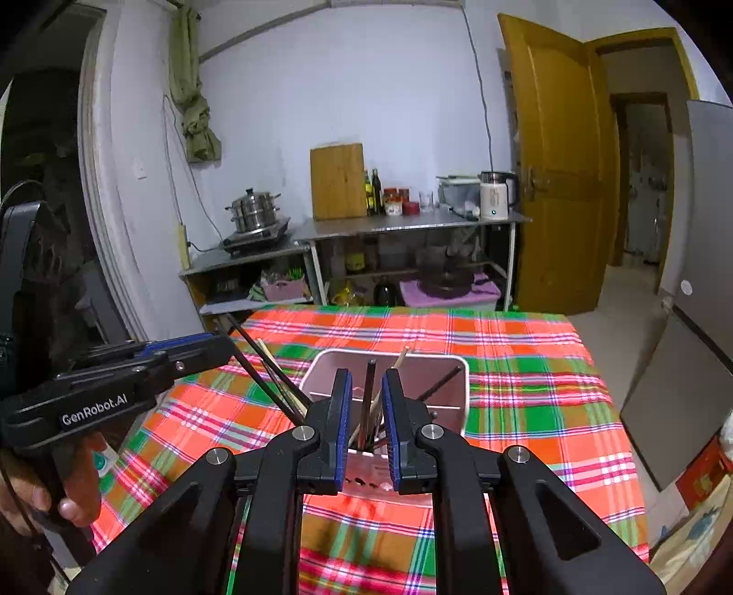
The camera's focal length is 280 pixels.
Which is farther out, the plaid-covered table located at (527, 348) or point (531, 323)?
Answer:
Point (531, 323)
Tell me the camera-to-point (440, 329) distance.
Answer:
0.543 metres
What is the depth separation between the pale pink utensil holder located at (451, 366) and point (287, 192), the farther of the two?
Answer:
1.334 metres
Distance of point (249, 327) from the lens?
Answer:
0.640 metres
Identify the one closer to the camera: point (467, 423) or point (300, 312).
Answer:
Point (467, 423)
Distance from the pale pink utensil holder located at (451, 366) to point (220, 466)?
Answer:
0.232 metres
